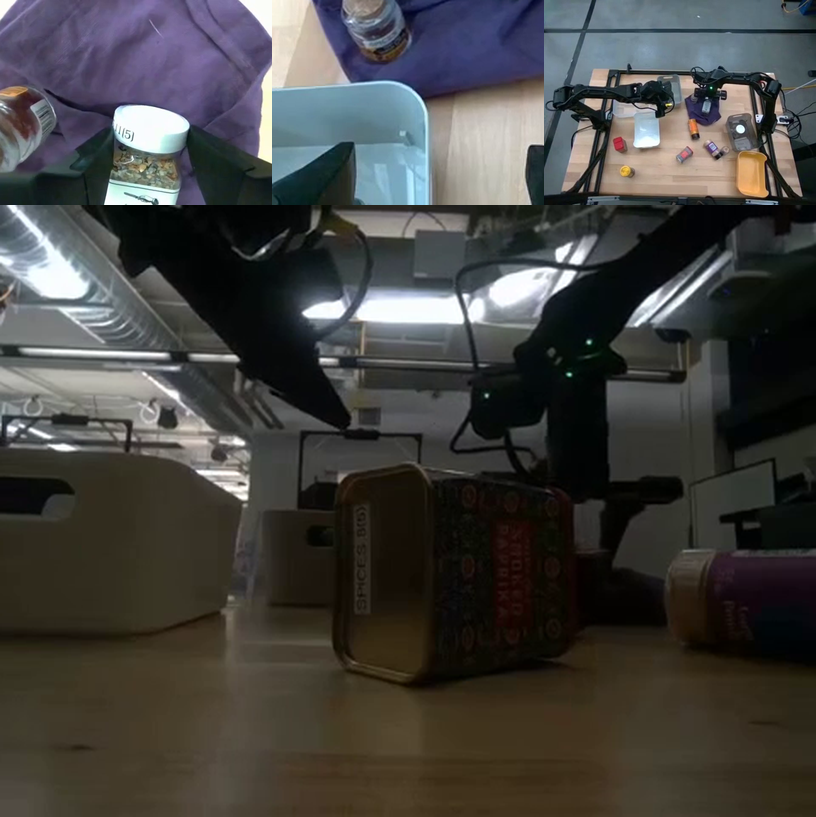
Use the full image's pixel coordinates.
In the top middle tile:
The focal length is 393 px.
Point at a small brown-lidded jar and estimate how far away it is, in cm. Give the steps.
Position in the image: (372, 19)
Opposite edges: (349, 34), (401, 8)
Size in pixels = √((401 - 349)² + (34 - 8)²) = 58 px
Physical size ≈ 4.3 cm
Distance from the camera = focal length · physical size / size in pixels = 393 · 4.3 / 58 = 29.1 cm
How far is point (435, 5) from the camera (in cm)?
31.4
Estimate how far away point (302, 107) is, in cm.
23.8
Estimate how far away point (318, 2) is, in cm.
33.4
